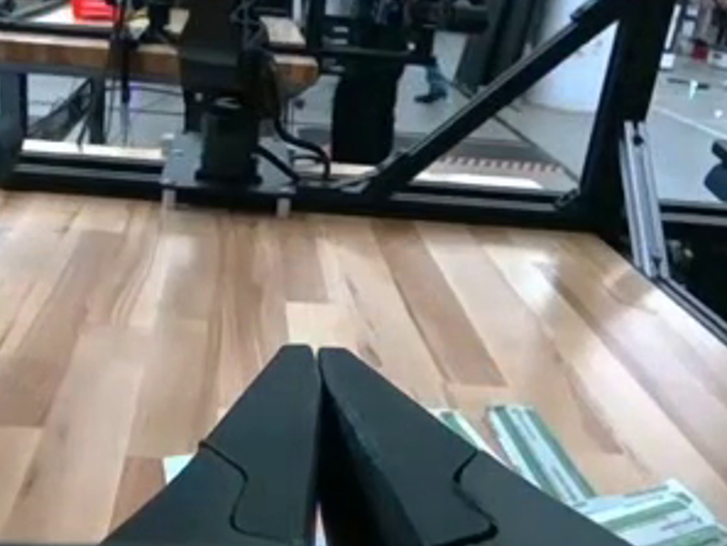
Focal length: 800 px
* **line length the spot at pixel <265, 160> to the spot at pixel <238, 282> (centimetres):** 22
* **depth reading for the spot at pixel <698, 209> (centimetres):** 80
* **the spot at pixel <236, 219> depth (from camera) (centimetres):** 72
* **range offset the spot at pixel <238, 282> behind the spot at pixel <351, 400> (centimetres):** 51
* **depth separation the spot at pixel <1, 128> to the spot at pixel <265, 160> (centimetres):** 38
